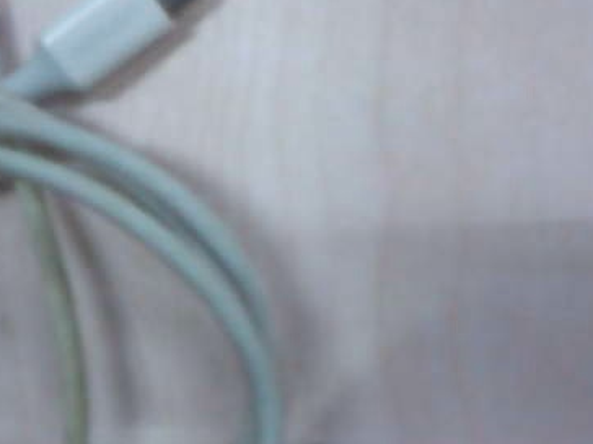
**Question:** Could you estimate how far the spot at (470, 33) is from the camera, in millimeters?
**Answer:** 94 millimeters

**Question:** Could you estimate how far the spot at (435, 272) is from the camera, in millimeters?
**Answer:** 97 millimeters

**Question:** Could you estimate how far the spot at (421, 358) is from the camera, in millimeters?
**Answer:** 98 millimeters

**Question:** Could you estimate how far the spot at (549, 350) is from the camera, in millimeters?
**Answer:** 95 millimeters

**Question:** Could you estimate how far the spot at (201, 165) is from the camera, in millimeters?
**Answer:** 101 millimeters

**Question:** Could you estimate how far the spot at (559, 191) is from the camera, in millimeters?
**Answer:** 93 millimeters

